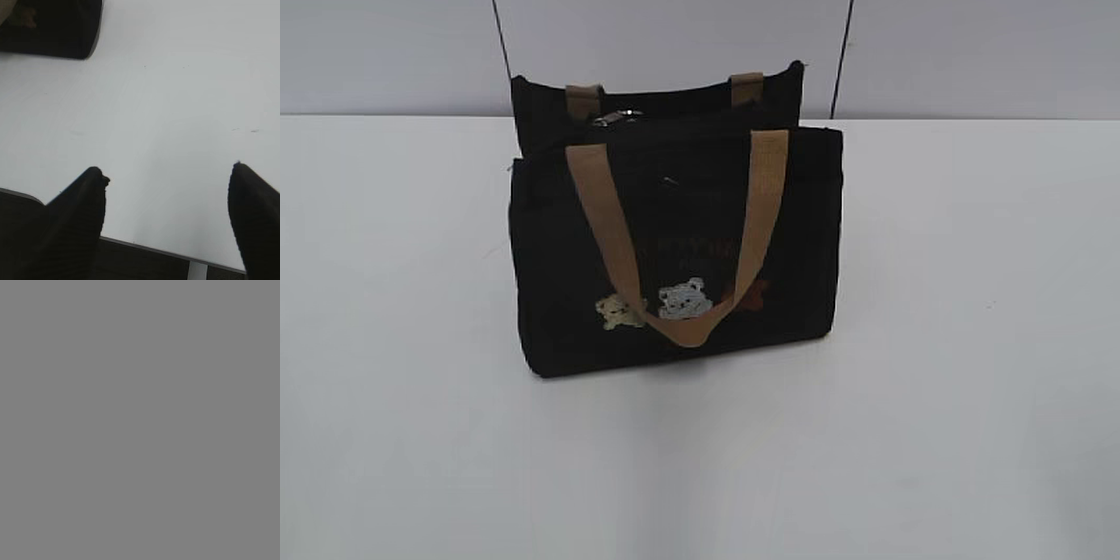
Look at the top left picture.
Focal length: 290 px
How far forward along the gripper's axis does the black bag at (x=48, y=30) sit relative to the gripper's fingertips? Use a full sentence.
In the pointing direction, the distance still to close between the jaws and the black bag at (x=48, y=30) is 0.329 m.

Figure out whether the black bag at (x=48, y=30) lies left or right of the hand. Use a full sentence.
Compared with the jaws, the black bag at (x=48, y=30) is off to the left.

